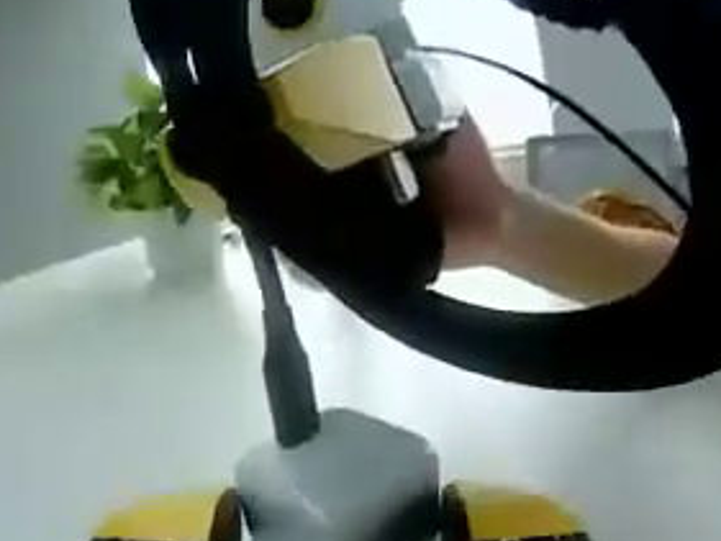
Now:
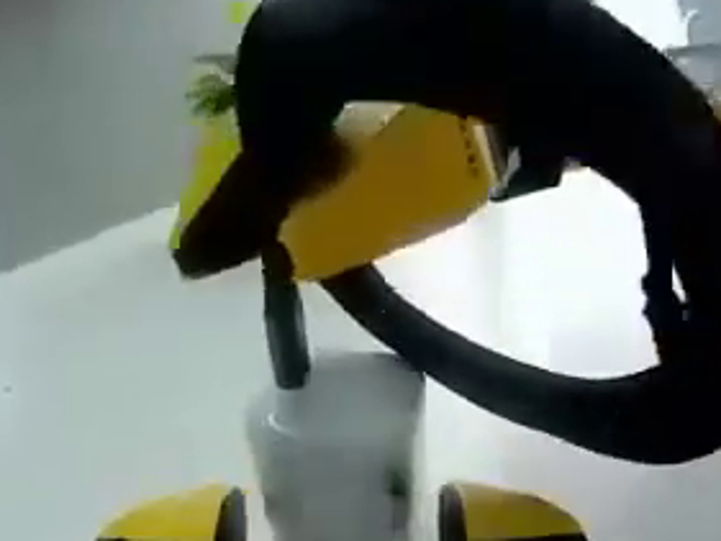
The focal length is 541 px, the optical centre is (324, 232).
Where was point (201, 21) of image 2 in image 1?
[95, 89]
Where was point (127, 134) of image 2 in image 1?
[3, 191]
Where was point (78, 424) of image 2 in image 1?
[2, 471]
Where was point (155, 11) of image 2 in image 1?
[42, 69]
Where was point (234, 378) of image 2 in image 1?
[140, 433]
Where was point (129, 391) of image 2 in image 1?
[44, 443]
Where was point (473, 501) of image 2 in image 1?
on the gripper
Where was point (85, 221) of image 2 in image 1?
out of view
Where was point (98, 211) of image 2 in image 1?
out of view
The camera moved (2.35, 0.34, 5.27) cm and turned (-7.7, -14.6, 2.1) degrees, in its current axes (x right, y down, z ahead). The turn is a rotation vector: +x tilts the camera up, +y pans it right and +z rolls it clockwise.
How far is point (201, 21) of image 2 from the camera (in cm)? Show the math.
In image 1: (95, 89)
Lens distortion: too large to triangulate
Depth ~ 222.6 cm
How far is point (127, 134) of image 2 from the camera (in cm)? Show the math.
In image 1: (3, 191)
Lens distortion: too large to triangulate
Depth ~ 246.1 cm
